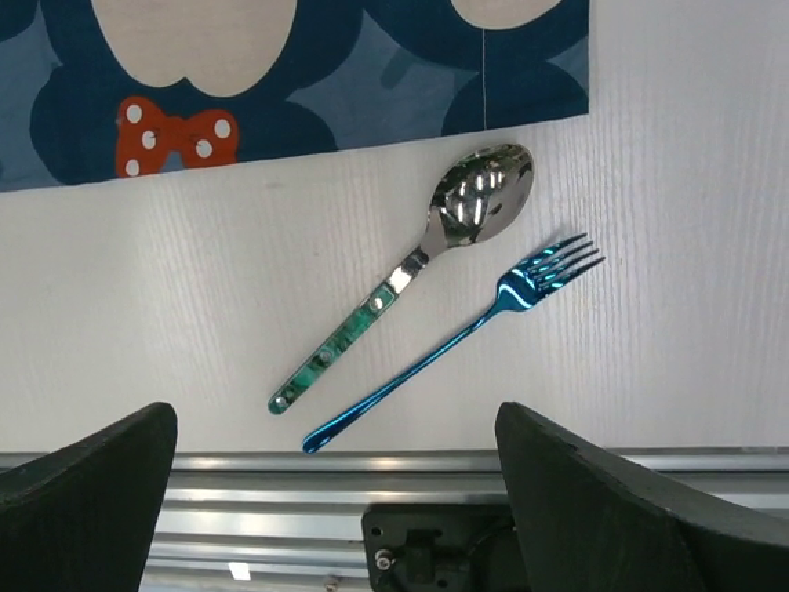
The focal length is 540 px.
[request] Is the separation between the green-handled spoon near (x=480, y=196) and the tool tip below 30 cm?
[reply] yes
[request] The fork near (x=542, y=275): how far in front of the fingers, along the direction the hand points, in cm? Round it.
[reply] roughly 13 cm
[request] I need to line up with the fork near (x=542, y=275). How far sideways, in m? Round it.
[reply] 0.11 m to the right
